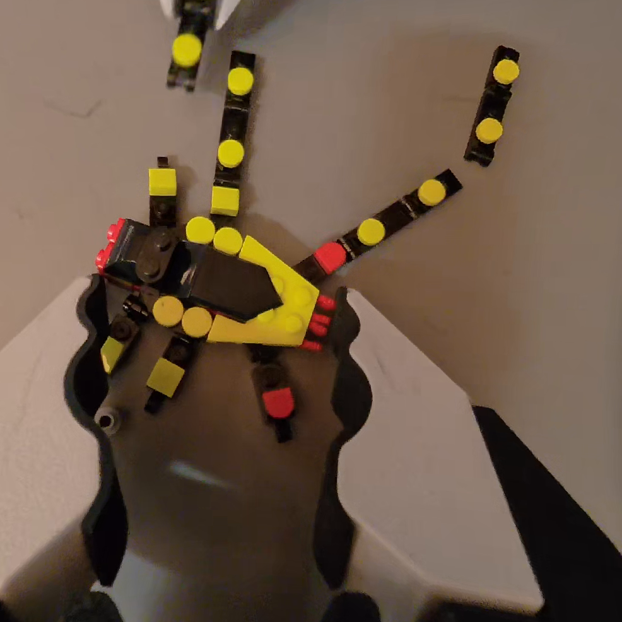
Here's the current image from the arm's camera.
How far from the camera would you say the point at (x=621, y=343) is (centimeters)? 18.4 cm.
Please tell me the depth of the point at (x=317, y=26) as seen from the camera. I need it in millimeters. 185 mm.
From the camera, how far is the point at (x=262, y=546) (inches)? 5.5 in.
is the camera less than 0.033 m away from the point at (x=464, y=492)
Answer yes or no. No.
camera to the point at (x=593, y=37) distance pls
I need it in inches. 8.4 in.
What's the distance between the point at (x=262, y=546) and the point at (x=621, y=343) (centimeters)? 13.3 cm.
